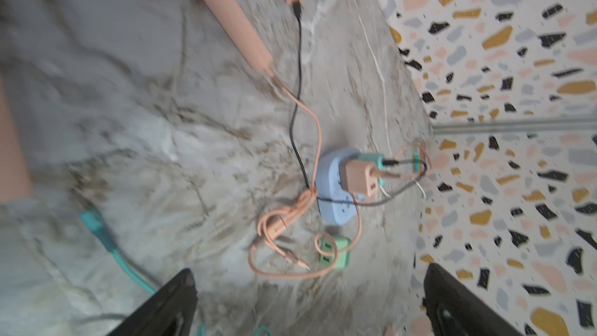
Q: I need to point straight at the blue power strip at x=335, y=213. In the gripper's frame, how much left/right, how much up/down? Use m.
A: right: 0.043 m, down: 0.135 m
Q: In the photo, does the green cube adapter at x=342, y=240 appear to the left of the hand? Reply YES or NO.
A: NO
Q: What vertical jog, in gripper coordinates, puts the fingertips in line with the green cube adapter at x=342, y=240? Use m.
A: down: 0.181 m
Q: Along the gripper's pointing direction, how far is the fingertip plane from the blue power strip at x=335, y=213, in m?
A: ~0.191 m
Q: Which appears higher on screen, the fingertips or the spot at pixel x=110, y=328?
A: the fingertips
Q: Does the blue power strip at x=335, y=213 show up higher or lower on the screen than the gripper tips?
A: higher
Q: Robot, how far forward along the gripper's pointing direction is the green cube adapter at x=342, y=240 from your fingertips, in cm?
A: ~18.6 cm
